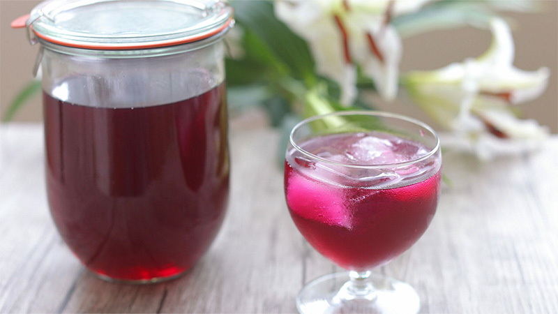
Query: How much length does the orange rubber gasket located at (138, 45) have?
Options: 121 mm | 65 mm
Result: 121 mm
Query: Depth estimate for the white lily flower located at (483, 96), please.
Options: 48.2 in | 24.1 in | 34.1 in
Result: 34.1 in
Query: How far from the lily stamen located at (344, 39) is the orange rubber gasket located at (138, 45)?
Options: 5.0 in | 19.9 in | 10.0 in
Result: 10.0 in
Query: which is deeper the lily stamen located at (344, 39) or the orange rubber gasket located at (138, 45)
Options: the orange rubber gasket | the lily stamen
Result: the lily stamen
